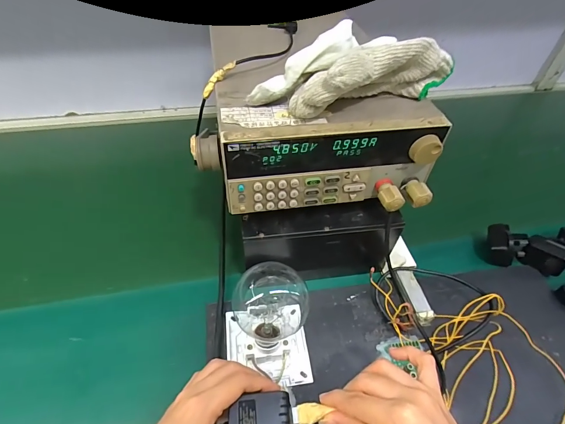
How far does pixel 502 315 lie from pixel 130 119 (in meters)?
0.704

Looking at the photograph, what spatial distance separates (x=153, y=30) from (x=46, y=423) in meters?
1.602

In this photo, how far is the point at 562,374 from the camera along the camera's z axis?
1.135 ft

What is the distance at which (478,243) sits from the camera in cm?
47.7

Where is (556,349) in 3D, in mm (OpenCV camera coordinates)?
(312, 157, 376)

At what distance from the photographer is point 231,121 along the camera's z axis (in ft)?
0.960

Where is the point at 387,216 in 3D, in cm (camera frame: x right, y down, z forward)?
(11.4, 0.5, 35.5)

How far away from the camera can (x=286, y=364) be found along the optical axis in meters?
0.354

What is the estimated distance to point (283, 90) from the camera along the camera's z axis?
30.2 cm

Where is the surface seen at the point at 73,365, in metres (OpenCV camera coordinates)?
(-0.221, 0.162, 0.349)

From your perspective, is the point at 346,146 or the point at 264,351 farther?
the point at 264,351

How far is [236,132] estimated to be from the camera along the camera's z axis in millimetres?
283

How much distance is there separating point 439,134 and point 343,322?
233 millimetres

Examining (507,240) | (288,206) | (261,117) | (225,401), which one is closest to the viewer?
(225,401)

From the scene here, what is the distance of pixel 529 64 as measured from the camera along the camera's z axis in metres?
0.816

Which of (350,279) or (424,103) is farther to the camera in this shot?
(350,279)

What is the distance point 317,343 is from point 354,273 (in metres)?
0.109

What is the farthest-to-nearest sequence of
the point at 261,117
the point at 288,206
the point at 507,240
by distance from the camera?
the point at 507,240 → the point at 288,206 → the point at 261,117

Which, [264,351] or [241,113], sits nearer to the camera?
[241,113]

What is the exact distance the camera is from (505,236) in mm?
436

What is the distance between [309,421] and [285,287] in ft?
0.346

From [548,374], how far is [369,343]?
0.186 m

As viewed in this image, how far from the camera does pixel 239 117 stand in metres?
0.299
